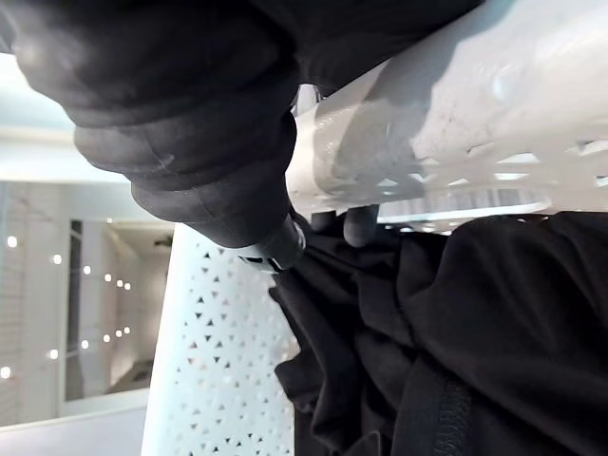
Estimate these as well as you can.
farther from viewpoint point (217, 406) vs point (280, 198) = point (217, 406)
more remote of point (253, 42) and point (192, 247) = point (192, 247)
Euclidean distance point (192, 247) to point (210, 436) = 11.9cm
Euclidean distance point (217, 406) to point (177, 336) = 5.4cm
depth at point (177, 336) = 17.5cm
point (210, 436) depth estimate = 18.1cm
